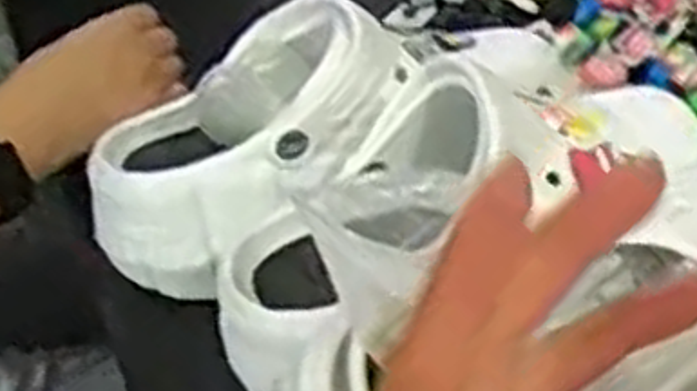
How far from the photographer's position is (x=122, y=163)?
0.648 metres

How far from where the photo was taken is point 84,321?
81.7 cm

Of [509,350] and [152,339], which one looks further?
[152,339]

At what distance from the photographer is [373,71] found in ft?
2.014

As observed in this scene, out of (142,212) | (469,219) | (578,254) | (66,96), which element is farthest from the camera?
(66,96)

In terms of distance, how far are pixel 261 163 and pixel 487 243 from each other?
15.38 inches

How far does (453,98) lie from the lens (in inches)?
23.15

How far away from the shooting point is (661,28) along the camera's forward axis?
80.4 cm

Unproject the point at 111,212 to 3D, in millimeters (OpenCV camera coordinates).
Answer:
(-114, 8, 625)

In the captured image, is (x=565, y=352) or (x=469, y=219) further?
(x=565, y=352)

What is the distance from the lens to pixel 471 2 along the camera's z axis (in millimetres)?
879

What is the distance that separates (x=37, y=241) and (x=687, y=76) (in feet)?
1.289

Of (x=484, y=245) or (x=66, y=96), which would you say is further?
(x=66, y=96)

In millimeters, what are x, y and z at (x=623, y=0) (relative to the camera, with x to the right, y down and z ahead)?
(183, -129, 859)

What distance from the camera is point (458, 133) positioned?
1.916 ft

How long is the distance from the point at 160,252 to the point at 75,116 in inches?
6.75

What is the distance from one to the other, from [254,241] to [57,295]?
0.263 meters

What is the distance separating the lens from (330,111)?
614mm

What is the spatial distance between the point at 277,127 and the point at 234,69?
0.044 metres

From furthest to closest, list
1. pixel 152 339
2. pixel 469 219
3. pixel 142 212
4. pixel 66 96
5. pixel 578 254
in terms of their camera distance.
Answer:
1. pixel 152 339
2. pixel 66 96
3. pixel 142 212
4. pixel 578 254
5. pixel 469 219

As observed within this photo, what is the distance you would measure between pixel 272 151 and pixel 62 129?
219 millimetres

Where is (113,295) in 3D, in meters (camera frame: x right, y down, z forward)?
(-0.146, 0.063, 0.806)

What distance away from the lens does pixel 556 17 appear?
856 millimetres
